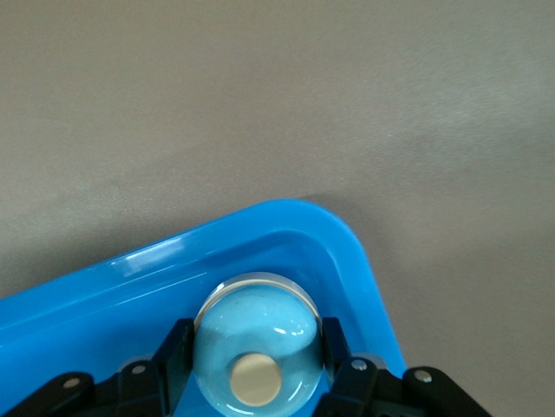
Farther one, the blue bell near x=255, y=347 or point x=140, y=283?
point x=140, y=283

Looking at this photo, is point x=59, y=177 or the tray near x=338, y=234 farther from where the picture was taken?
point x=59, y=177

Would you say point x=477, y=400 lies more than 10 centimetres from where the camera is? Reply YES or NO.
YES

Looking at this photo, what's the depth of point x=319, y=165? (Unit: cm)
17.5

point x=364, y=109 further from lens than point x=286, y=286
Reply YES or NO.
YES

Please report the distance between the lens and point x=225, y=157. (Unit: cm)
17.9

